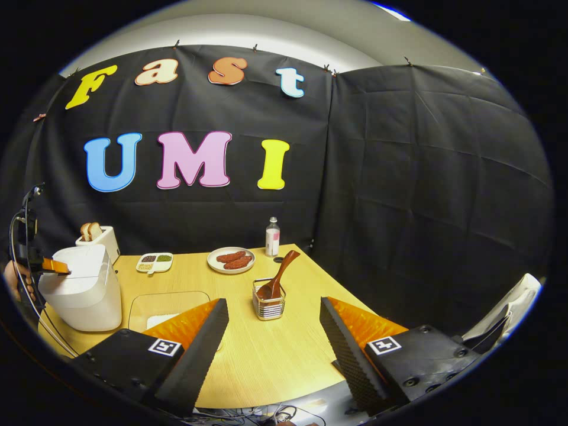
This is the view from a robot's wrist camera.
Please report the distance between the lens and the point at <181, 206>. -> 0.819 m
Quick one: depth of the point at <427, 213>? -> 0.684 m
Determine the distance from the point at <140, 244> to the point at <427, 213>. -> 1.379 m
Which has the lower depth value, the point at <291, 118> or the point at <140, 244>? -> the point at <140, 244>
Compare the point at <407, 284> with the point at <363, 105>: which one is closer to the camera? -> the point at <407, 284>
From where this photo was taken, how far away is the point at <246, 129>? -> 0.897 m
